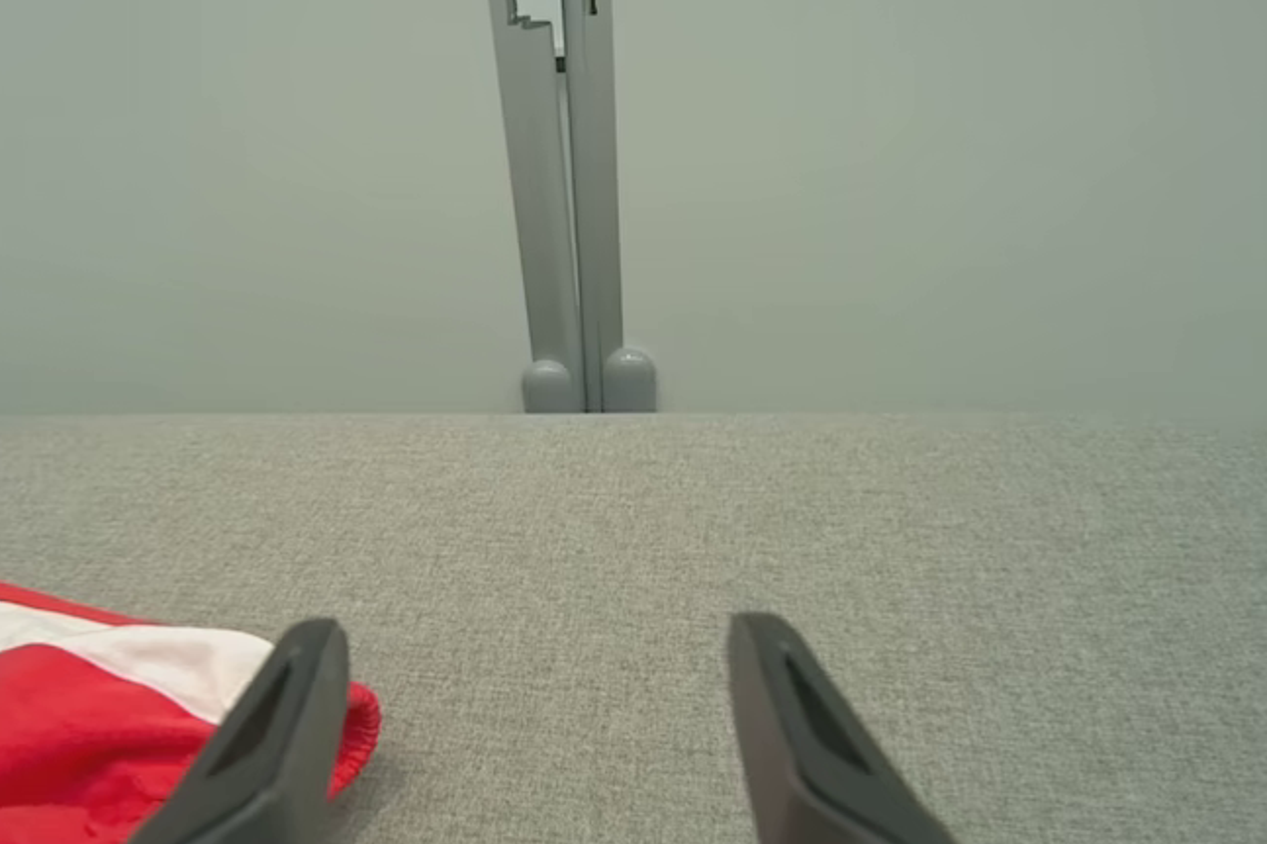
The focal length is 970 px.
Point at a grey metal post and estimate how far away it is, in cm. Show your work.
Location: (543, 159)
Edges: (505, 144), (616, 134)
Size in pixels = sqrt((616 - 505)**2 + (144 - 134)**2) = 111 px
Physical size ~ 7.0 cm
Distance from the camera = focal length * physical size / size in pixels = 970 * 7.0 / 111 = 61.2 cm
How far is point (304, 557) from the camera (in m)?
0.319
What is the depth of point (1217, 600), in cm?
26.9
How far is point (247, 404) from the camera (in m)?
0.762
